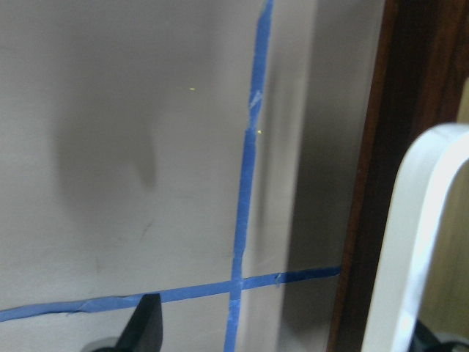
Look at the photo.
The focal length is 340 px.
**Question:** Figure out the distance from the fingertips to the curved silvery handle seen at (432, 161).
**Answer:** 9.5cm

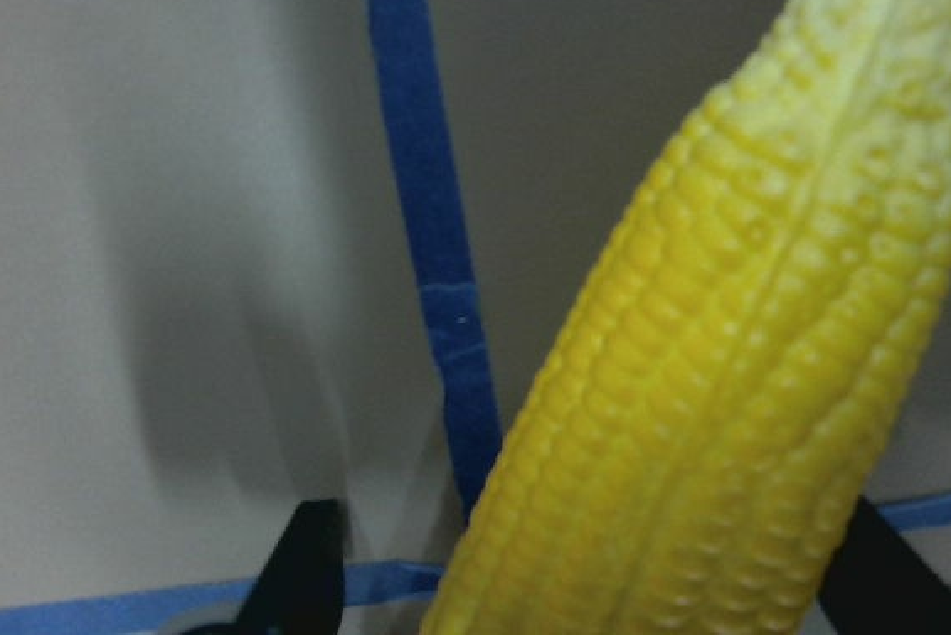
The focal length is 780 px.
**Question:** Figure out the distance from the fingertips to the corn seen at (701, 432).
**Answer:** 6.9cm

